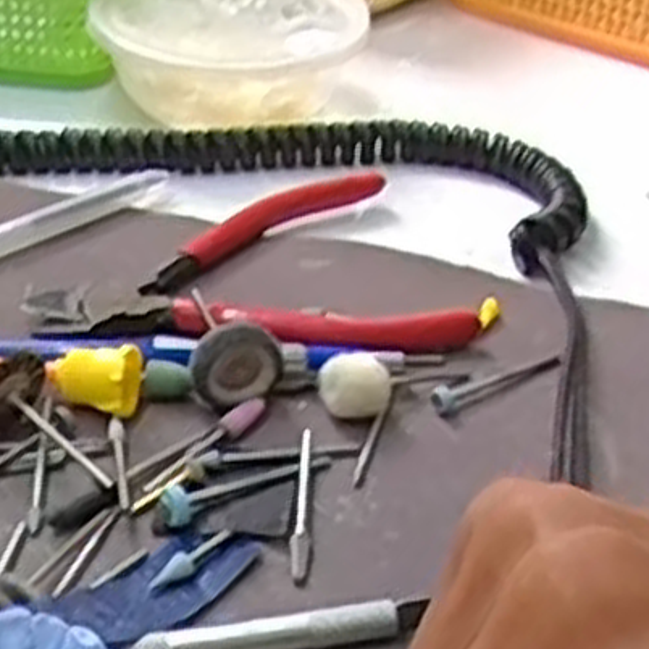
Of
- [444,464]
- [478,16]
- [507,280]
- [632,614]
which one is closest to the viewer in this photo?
[632,614]

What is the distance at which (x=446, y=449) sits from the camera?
32.5 cm

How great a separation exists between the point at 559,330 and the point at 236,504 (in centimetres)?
12.2

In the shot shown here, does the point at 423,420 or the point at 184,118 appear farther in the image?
the point at 184,118

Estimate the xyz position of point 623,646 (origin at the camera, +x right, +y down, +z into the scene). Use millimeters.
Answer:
(35, 37, 147)

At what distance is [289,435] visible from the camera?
0.325m

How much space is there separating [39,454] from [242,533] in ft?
0.185

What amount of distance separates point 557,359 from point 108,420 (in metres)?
0.130

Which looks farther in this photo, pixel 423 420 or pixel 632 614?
pixel 423 420

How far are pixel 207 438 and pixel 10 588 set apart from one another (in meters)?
0.073

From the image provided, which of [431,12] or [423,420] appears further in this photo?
[431,12]

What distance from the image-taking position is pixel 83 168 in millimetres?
439

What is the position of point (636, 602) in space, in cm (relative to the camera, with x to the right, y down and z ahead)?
(3.7, 3.3, 15.0)

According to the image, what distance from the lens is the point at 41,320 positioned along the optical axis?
14.06 inches

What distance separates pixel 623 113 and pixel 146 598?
0.380 meters

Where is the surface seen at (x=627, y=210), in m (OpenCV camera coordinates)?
(0.141, -0.053, 0.587)

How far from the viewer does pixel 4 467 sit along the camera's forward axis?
30.6cm

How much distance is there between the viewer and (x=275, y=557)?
289mm

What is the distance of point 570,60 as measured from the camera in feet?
1.878

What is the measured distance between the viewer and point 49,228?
39.9 centimetres

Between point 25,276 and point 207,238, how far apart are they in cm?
5.7

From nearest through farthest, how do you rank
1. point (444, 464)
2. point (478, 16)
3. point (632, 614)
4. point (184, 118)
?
point (632, 614)
point (444, 464)
point (184, 118)
point (478, 16)

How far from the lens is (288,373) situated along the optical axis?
0.342 metres
